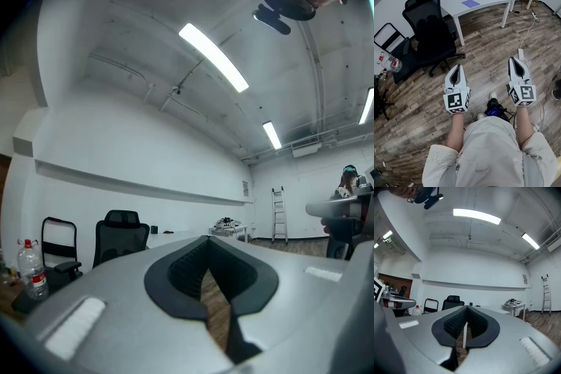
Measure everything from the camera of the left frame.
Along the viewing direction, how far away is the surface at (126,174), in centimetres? The depth is 343.6cm.
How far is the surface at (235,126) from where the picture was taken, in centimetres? It's 534.7cm away.
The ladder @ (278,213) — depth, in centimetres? The camera is 657.8cm from the ladder @ (278,213).
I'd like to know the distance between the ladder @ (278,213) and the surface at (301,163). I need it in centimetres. Roughly 450.1cm in a straight line.
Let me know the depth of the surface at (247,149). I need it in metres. Depth: 6.771m.
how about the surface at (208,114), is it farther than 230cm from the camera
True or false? true
